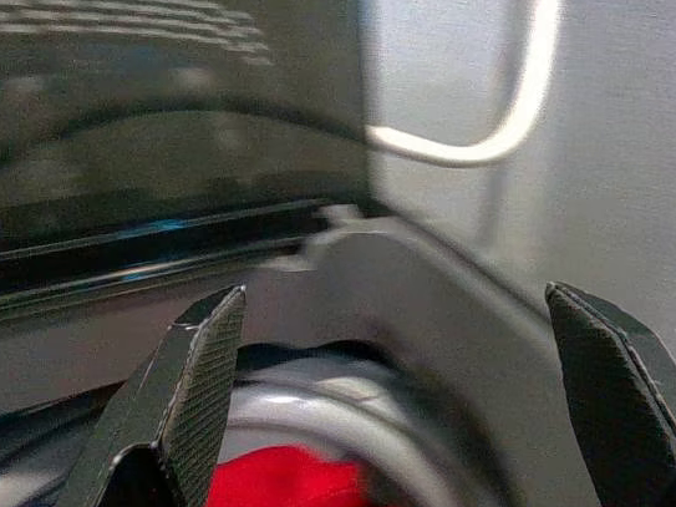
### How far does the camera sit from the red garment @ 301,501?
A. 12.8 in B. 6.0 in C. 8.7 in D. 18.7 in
A

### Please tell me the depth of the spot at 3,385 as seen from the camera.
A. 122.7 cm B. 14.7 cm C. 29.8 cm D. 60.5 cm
C

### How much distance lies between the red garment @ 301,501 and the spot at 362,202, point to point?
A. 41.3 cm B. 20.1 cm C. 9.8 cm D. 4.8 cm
B

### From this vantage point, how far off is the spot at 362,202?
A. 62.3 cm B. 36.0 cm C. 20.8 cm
B

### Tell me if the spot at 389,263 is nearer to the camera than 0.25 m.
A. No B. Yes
A

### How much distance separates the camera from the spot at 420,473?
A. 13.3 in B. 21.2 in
A

